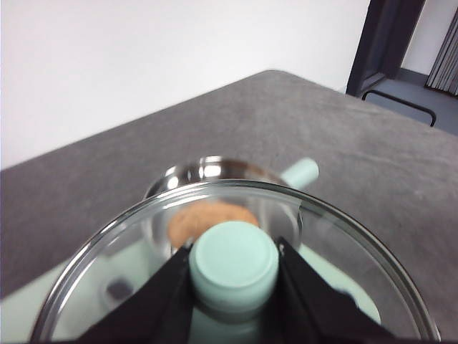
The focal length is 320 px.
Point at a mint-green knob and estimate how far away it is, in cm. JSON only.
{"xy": [234, 256], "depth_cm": 10.6}
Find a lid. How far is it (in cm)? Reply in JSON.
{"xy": [129, 250], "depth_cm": 16.8}
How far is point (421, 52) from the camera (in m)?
3.004
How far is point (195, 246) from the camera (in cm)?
11.0
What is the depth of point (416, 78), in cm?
310.1
